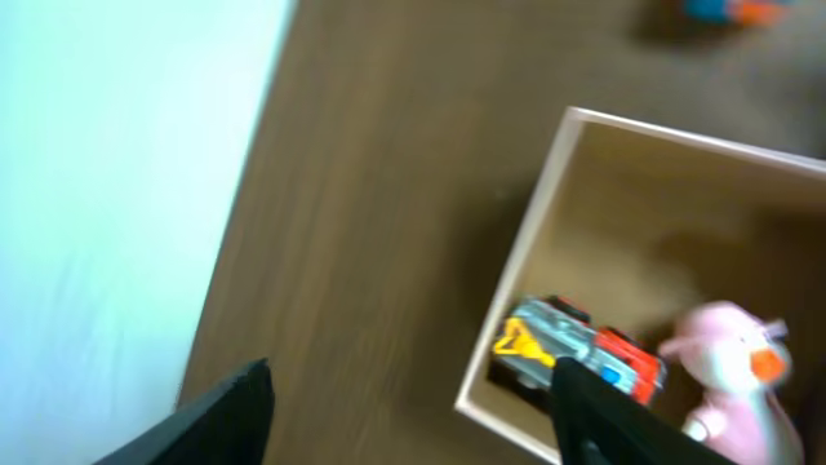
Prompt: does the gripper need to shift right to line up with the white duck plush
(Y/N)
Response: Y

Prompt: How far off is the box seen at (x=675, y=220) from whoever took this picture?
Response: 0.298 m

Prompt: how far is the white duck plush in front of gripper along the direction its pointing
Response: 0.112 m

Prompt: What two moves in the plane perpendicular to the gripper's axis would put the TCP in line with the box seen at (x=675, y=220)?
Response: right 0.188 m, then down 0.050 m

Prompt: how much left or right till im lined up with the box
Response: right 0.188 m

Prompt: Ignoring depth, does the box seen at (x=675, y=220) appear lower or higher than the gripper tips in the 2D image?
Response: higher

